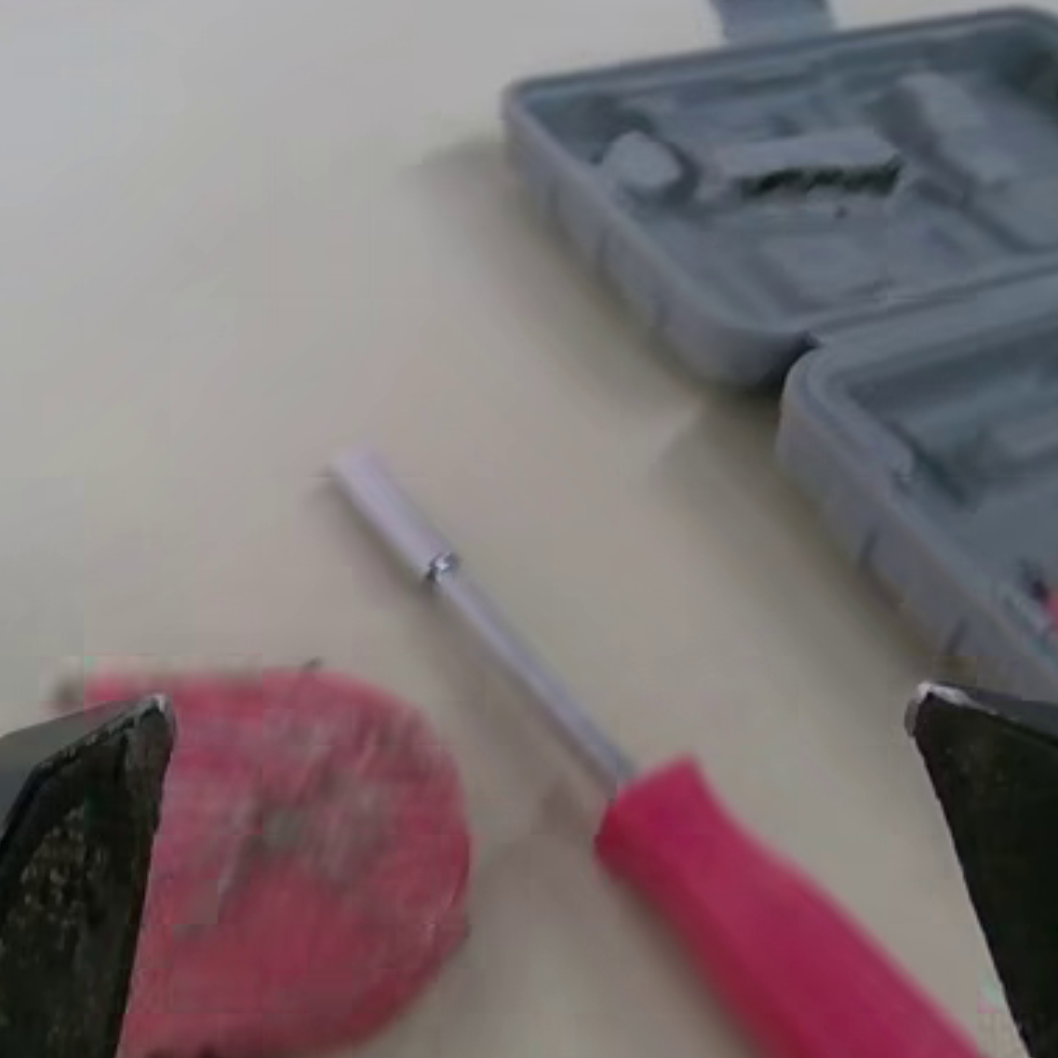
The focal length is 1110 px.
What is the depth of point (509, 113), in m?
0.293
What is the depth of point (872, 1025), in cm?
14.7
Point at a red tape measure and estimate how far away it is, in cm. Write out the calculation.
Pixel: (280, 858)
Edge pixels: (266, 671), (310, 1054)
Apparent size = sqrt((310 - 266)^2 + (1054 - 671)^2) = 386 px
True size: about 5.8 cm
Distance from the camera = focal length * true size / apparent size = 1110 * 5.8 / 386 = 16.7 cm
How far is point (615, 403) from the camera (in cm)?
24.1
